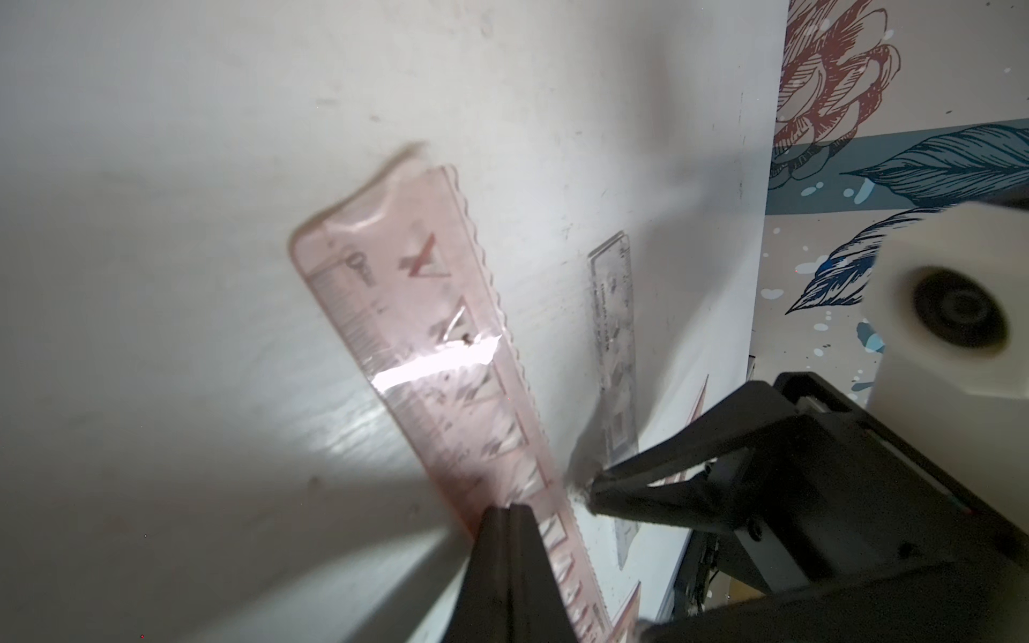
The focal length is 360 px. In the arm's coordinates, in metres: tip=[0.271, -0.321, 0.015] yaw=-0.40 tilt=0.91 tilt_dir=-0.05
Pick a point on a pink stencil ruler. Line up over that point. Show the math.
Pink stencil ruler: pixel (424, 334)
Going straight down, the gripper lands at: (493, 508)
Gap right in the picture ≈ -0.020 m
Gap up in the picture ≈ 0.050 m
Picture right, in the arm's axes = (cos(yaw), sin(yaw)) = (cos(-0.40), sin(-0.40)) = (0.921, -0.389)
Picture up, in the arm's axes = (-sin(yaw), cos(yaw)) = (0.389, 0.921)
Move = gap right × picture right + gap up × picture up = -0.020 × (0.921, -0.389) + 0.050 × (0.389, 0.921) = (0.001, 0.054) m
Target = tip + move = (0.271, -0.321) + (0.001, 0.054) = (0.272, -0.267) m
Distance to move = √(0.001² + 0.054²) = 0.054 m
Lined up to begin with (within 0.02 m)? 0.054 ≥ 0.02, so no
